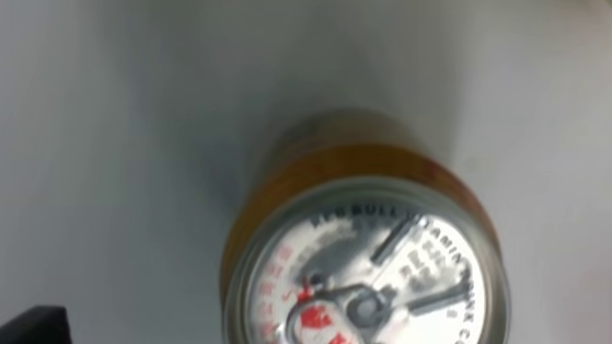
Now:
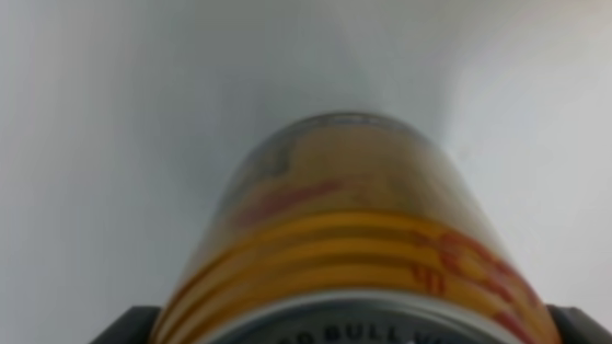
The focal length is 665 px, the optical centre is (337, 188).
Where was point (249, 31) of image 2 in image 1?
[276, 33]
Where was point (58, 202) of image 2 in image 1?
[79, 182]
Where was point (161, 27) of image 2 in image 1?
[194, 23]
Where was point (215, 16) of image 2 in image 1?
[245, 17]
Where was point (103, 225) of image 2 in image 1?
[121, 207]
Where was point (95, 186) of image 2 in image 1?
[117, 170]
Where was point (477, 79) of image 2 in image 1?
[486, 93]
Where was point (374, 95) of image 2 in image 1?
[389, 102]
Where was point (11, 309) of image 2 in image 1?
[23, 283]
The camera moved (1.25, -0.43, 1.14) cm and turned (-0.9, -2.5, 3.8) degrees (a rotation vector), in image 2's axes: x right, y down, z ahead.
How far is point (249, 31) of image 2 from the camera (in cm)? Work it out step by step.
Match in image 1: (276, 33)
Lens distortion: small
Corrected for the turn = (276, 33) rotated by (0.9, 2.5, -3.8) degrees = (294, 26)
Parallax in x = 294 − 249 = 45 px
Pixels from centre = 294 − 337 = -43 px
Depth = (focal length × move right − pixels from centre × move ahead) ÷ parallax = (665 × 1.25 − (-43) × 1.14) ÷ 45 = (831.25 − (-49.02)) ÷ 45 = 880.27 ÷ 45 = 19.6 cm
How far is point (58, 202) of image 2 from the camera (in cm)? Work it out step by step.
Match in image 1: (79, 182)
Lens distortion: small
Corrected for the turn = (79, 182) rotated by (0.9, 2.5, -3.8) degrees = (112, 188)
Parallax in x = 112 − 58 = 54 px
Pixels from centre = 112 − 337 = -225 px
Depth = (focal length × move right − pixels from centre × move ahead) ÷ parallax = (665 × 1.25 − (-225) × 1.14) ÷ 54 = (831.25 − (-256.5)) ÷ 54 = 1087.75 ÷ 54 = 20.1 cm
